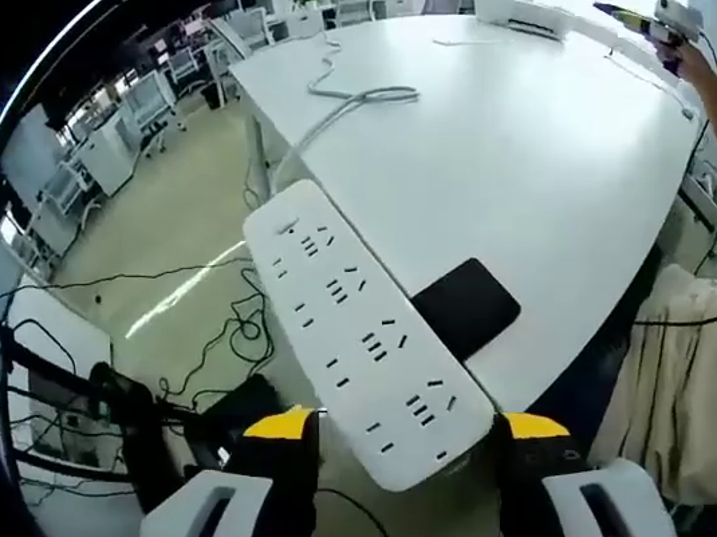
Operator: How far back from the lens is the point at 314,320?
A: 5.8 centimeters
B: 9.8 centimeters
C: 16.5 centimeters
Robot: C: 16.5 centimeters
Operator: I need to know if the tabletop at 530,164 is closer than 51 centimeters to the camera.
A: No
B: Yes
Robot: B: Yes
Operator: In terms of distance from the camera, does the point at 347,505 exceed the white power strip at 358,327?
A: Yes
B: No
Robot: A: Yes
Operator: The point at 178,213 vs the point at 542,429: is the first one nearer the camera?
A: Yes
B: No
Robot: B: No
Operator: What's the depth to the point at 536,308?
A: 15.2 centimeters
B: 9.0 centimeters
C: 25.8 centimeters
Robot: A: 15.2 centimeters
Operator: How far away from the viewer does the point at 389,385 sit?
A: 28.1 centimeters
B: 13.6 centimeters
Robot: B: 13.6 centimeters
